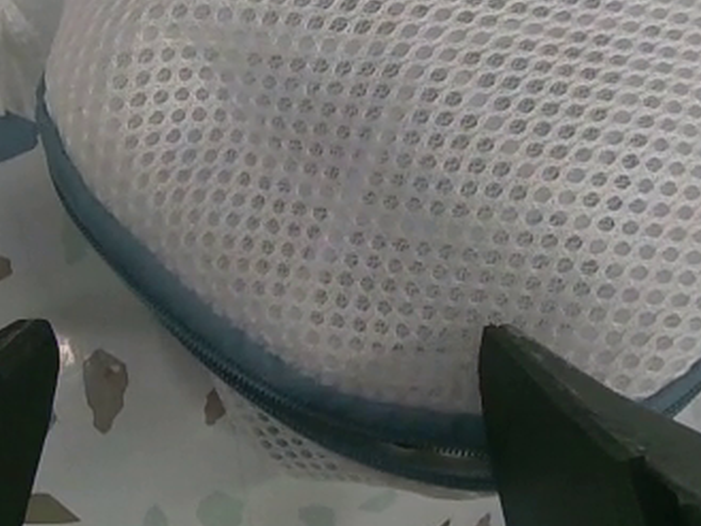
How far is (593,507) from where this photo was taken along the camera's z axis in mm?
96

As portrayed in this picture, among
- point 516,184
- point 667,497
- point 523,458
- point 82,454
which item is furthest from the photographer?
point 82,454

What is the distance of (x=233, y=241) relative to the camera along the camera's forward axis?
156mm

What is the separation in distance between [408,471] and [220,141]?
0.074m

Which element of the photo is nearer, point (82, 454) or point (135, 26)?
point (135, 26)

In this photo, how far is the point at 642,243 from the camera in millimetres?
148

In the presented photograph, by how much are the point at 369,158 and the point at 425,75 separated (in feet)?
0.059

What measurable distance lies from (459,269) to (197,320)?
5.1cm

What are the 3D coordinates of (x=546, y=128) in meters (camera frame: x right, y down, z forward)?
(0.035, -0.024, 0.151)

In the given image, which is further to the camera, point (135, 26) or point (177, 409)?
point (177, 409)

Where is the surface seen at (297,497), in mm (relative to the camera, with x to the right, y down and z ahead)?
(-16, 69, 251)

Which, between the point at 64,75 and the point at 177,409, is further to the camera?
the point at 177,409

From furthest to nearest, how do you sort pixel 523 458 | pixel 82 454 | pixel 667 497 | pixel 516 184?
pixel 82 454 > pixel 516 184 > pixel 523 458 > pixel 667 497

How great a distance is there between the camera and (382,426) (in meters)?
0.158

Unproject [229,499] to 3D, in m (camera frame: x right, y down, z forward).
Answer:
(-0.034, 0.066, 0.235)

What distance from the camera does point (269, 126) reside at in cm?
15.4

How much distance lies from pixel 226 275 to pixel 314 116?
34 millimetres

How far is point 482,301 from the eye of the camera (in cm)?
15.2

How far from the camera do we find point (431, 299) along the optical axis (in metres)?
0.154

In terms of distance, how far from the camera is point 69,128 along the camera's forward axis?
156 millimetres

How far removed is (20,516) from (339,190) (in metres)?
0.077

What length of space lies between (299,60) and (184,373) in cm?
10.4

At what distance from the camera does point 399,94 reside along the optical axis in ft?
0.496
